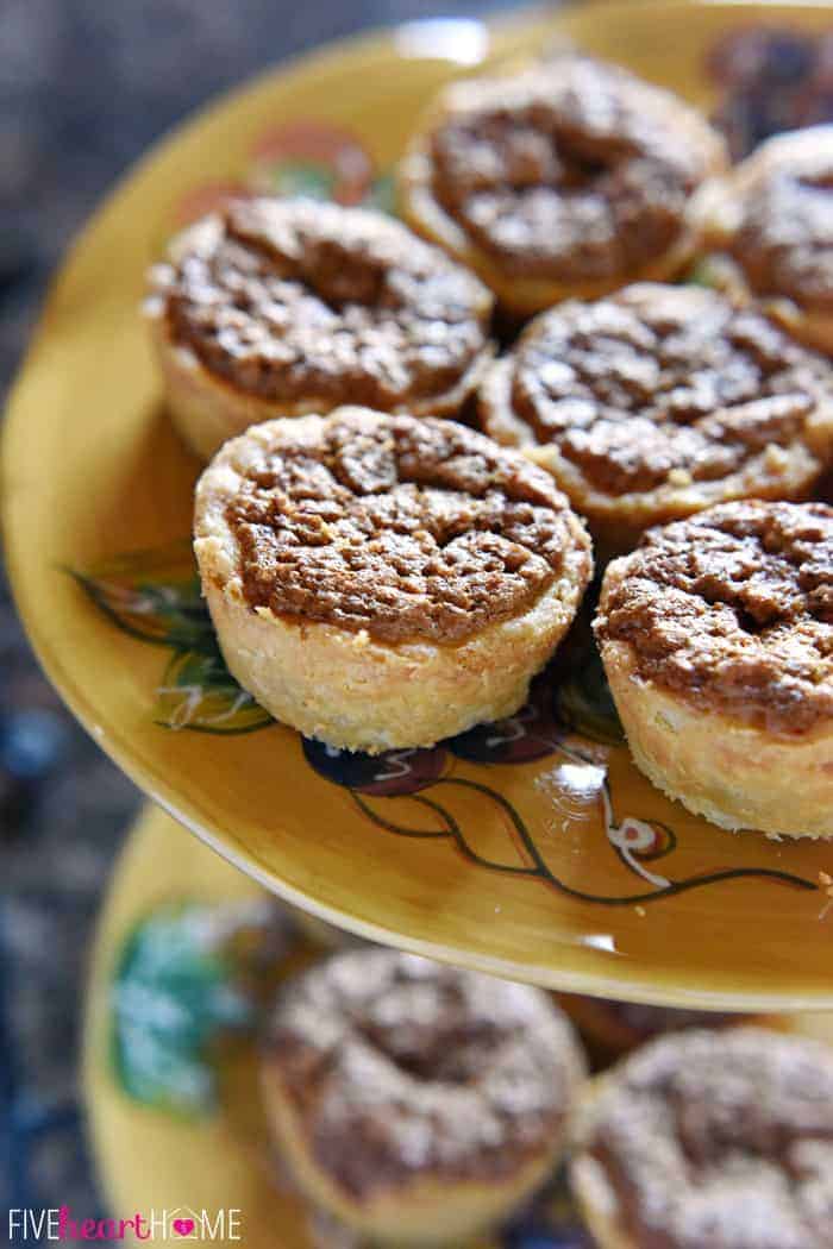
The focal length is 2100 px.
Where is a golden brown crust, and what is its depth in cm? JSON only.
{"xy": [356, 581], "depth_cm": 26.7}
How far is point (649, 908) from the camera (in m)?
0.257
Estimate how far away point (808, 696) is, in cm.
25.5
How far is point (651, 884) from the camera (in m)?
0.260
